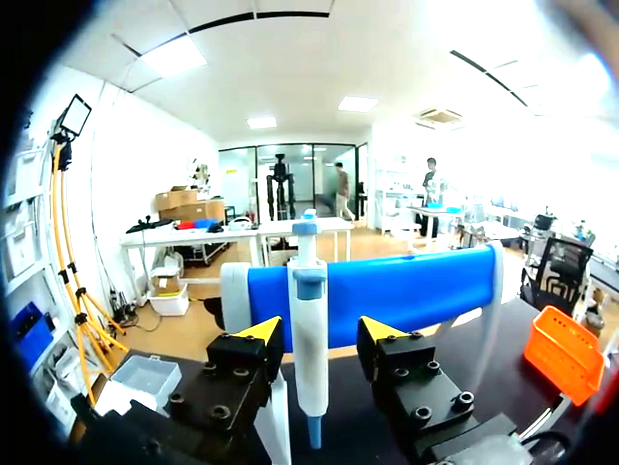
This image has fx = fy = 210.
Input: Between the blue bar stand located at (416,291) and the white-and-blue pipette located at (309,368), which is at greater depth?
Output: The blue bar stand.
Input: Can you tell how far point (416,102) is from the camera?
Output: 260 cm.
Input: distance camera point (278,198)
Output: 294 cm.
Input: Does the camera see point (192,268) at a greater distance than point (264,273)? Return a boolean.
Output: True
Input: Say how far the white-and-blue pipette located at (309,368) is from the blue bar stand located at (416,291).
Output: 11 cm.
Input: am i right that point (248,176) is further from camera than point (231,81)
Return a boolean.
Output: True
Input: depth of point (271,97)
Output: 267 cm.
